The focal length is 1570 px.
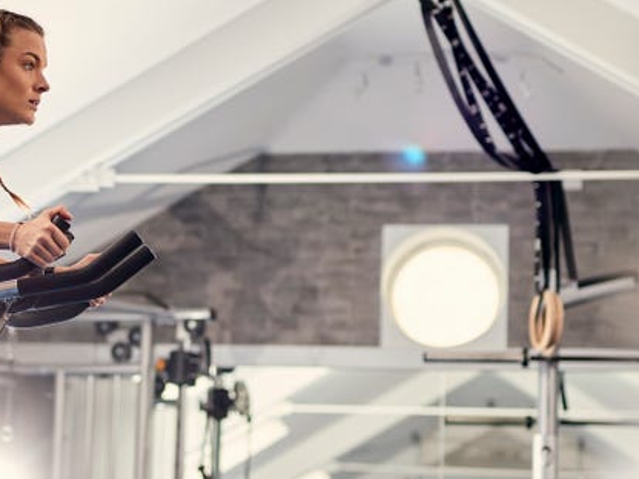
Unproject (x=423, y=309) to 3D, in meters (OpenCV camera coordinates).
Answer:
(0.60, 0.41, 9.13)

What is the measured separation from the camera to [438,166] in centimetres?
943

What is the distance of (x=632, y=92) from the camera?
811 cm

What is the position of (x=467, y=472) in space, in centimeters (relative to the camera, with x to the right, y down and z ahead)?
(86, 136, 917)

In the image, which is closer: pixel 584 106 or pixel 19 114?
pixel 19 114

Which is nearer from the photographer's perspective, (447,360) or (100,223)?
(447,360)

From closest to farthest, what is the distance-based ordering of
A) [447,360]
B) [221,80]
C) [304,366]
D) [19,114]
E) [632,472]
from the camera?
[632,472] → [19,114] → [447,360] → [221,80] → [304,366]

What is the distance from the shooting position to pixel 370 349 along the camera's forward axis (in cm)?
915

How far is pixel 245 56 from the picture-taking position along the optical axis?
7.84 meters

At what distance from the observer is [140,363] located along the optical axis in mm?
8169

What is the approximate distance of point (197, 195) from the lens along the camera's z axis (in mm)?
9478

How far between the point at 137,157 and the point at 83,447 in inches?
62.9

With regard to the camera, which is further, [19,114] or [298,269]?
[298,269]

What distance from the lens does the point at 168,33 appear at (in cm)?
757

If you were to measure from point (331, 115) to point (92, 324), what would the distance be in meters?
2.00

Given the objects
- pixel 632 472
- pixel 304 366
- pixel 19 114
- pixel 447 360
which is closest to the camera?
pixel 632 472

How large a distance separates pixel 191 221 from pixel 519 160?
2359 millimetres

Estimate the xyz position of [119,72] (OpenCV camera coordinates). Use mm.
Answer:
(-970, -807, 7588)

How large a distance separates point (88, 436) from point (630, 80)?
3.31 meters

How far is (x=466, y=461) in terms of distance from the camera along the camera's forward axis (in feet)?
30.2

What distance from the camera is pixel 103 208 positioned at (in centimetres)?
870

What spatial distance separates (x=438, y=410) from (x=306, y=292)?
3.44 ft

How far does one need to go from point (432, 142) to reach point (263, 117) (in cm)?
107
